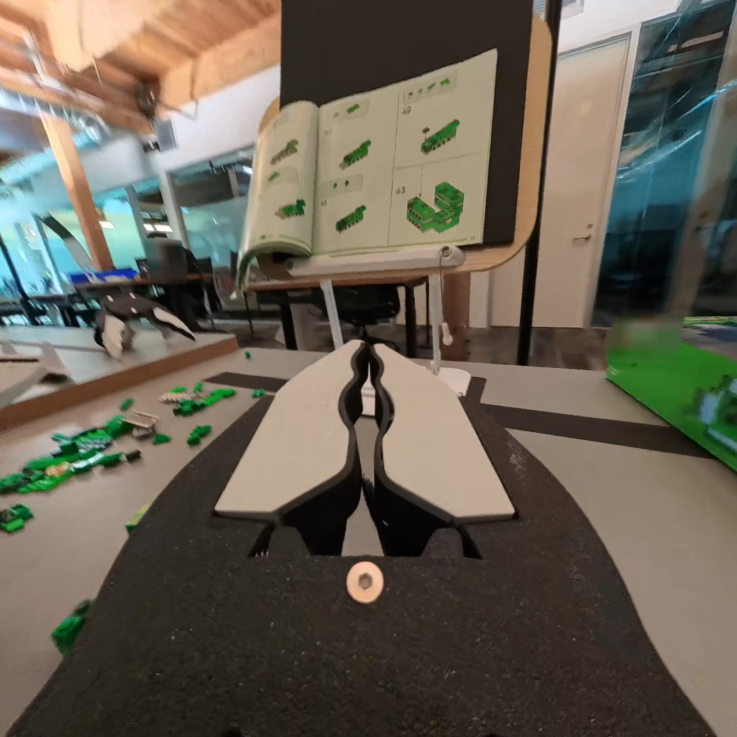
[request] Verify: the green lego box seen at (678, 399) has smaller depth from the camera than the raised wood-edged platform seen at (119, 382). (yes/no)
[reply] Yes.
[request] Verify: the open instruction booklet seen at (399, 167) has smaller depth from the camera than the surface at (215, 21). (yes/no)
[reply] Yes.
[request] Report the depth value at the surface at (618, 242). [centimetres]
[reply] Close to 297.3 centimetres.
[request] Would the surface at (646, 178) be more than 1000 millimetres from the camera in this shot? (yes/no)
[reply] Yes.
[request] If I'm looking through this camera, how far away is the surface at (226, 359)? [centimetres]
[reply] Roughly 61.5 centimetres.
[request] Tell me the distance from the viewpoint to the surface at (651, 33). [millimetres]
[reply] Close to 2514 millimetres.
